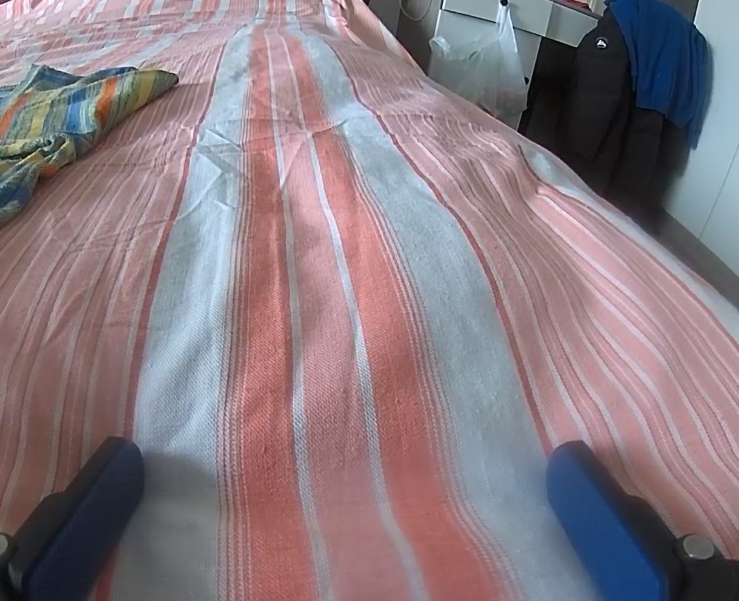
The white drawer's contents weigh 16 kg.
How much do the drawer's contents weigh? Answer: 16 kg
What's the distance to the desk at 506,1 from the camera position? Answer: 51.2 in
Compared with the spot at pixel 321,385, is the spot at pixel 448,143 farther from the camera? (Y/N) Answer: Y
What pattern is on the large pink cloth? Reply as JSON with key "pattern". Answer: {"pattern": "stripes"}
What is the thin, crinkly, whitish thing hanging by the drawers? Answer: a plastic bag
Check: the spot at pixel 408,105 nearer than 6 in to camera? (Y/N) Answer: N
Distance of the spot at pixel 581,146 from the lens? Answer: 59.8 in
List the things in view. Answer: striped bedspread, multicolored cloth, plastic bag, white desk, dark jacket, blue garment, gripper fingers
